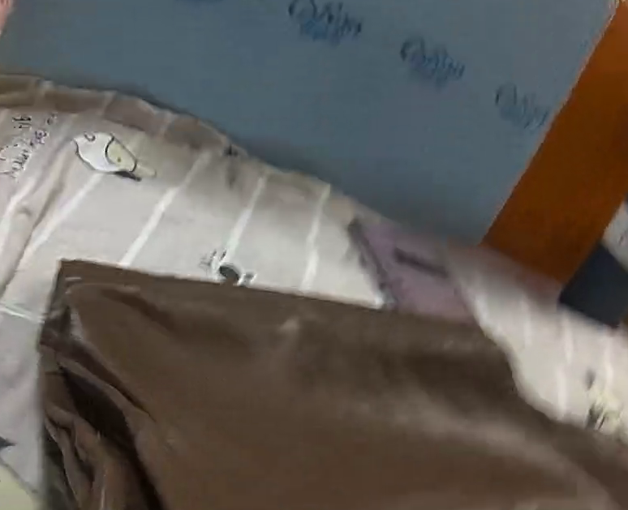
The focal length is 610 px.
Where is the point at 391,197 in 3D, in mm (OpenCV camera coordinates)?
(63, -48, 489)

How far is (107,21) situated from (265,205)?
0.552 feet

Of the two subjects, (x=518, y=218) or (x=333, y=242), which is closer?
(x=333, y=242)

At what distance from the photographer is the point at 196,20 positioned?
389mm

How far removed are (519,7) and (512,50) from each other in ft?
0.117

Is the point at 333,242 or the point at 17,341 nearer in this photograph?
the point at 17,341

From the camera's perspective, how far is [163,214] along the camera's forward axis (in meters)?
0.340

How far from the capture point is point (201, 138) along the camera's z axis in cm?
42.7

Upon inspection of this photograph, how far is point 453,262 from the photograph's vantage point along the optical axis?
0.476m

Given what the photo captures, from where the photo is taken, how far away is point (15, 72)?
381 millimetres

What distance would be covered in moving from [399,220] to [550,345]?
0.517 feet

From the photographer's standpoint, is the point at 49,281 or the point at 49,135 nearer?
the point at 49,281

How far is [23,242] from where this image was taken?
10.61 inches

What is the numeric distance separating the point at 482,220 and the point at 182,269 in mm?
304

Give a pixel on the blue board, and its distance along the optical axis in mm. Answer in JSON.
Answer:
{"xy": [282, 45], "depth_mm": 409}

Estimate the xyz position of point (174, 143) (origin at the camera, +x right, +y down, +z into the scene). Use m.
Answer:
(-0.095, -0.081, 0.416)

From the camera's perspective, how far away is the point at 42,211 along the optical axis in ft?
0.971

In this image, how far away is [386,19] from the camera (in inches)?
16.18
